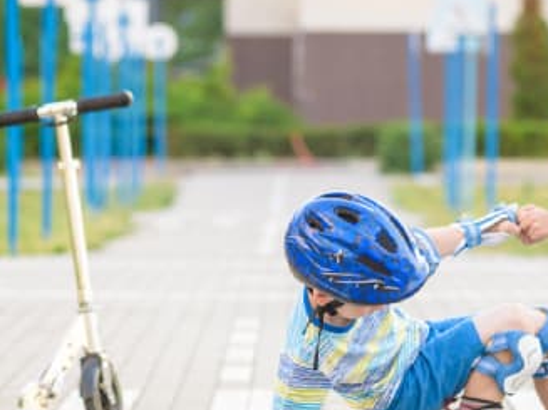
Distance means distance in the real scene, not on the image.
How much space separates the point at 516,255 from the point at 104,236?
14.8 ft

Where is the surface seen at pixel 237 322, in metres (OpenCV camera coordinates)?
(-0.24, 0.76, 12.34)

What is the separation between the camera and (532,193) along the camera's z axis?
3068 cm

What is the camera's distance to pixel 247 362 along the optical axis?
34.1 feet

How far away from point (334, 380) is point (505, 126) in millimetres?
38513

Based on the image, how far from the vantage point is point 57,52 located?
2774 inches

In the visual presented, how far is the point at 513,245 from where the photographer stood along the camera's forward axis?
64.6ft

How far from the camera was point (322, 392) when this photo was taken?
5.92 m

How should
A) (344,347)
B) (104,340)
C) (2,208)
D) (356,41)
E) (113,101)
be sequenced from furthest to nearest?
(356,41)
(2,208)
(104,340)
(113,101)
(344,347)

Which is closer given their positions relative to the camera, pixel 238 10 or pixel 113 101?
pixel 113 101

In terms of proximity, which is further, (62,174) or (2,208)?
(2,208)

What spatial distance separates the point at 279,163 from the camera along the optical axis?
45364mm

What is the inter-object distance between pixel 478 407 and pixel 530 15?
1670 inches

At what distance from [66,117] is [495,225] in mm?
2594

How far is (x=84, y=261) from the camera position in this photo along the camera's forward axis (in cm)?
773

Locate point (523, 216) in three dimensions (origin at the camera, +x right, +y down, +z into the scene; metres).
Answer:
(0.73, 0.03, 5.54)

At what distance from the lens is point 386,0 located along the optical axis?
5166 cm

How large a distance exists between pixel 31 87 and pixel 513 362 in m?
41.1

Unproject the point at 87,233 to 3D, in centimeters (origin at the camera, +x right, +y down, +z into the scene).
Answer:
(-203, 31, 2071)

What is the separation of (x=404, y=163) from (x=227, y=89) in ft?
42.7

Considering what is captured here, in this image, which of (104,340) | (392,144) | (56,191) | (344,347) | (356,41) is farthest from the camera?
(356,41)

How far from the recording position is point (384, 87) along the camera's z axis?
53055mm

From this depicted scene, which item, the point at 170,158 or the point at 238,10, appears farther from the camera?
the point at 238,10
